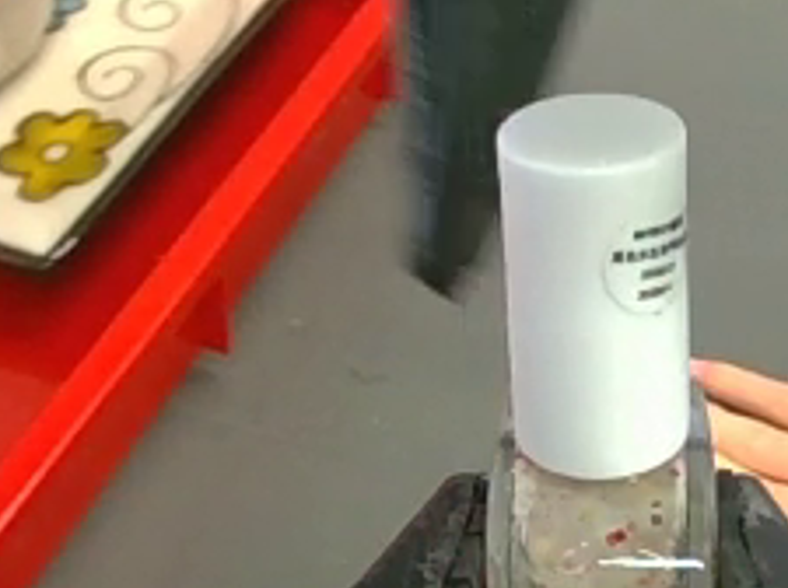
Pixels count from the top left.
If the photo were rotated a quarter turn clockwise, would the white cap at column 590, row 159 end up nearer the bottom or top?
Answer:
bottom
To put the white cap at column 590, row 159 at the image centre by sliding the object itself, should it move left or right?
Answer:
left
